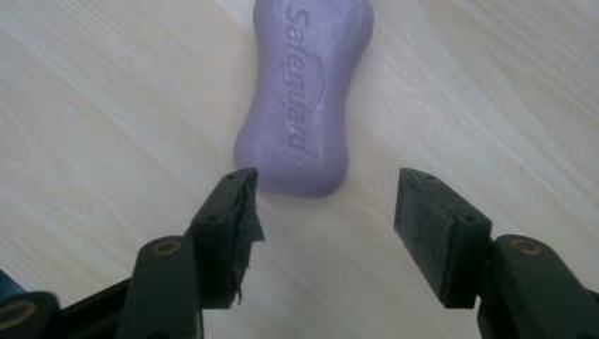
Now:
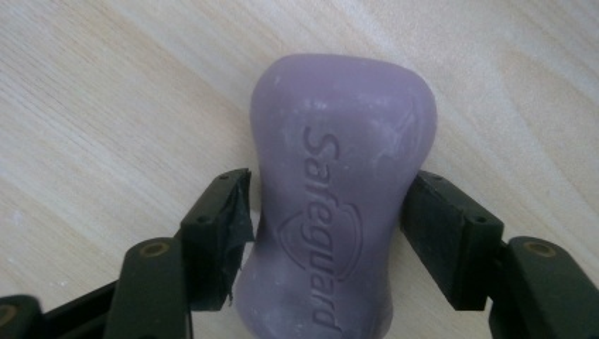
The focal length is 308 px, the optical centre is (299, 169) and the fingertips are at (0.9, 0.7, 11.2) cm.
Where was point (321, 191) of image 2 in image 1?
[297, 48]
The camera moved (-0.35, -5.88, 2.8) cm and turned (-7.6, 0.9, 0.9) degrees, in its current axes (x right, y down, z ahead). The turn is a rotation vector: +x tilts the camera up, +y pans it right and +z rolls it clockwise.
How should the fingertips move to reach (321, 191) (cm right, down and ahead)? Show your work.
Same point in image 1: (297, 48)
Lens distortion: small
Corrected for the turn = (297, 48) rotated by (7.6, -0.9, -0.9) degrees = (290, -2)
Parallax in y = -2 - 191 = -193 px
Pixels from centre = -2 - 169 = -171 px
Depth = (focal length * move down - pixels from centre * move ahead) / parallax = (308 * (-5.88) - (-171) * 2.8) / (-193) = (-1811.04 - (-478.8)) / (-193) = -1332.24 / (-193) = 6.9 cm
Right of the camera = (x - centre x) * depth / focal length = (321 - 299) * 6.9 / 308 = 0.5 cm
Down from the camera = (y - centre y) * depth / focal length = (191 - 169) * 6.9 / 308 = 0.5 cm
Offset = (right, down, depth) - fingertips = (0.5, 0.5, 6.9) - (0.9, 0.7, 11.2) = (-0.4, -0.2, -4.3) cm
Between the fingers? maybe
